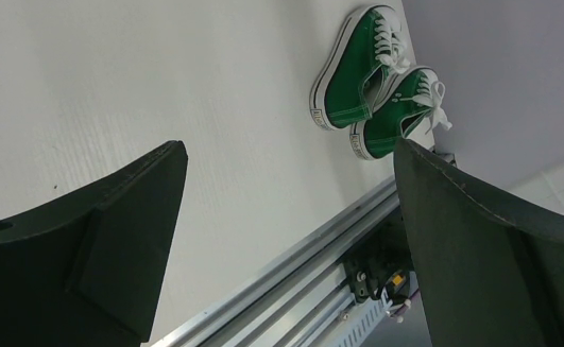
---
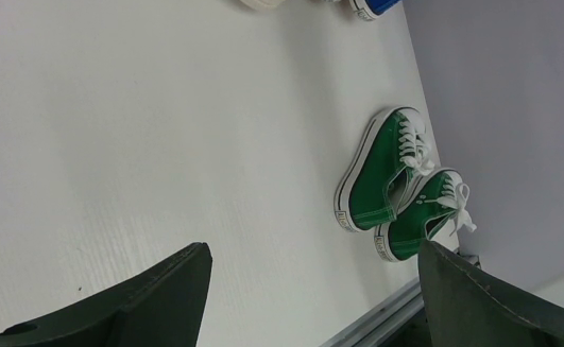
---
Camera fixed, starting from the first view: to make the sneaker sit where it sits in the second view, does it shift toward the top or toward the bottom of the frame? toward the bottom
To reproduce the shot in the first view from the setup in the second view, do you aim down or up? down
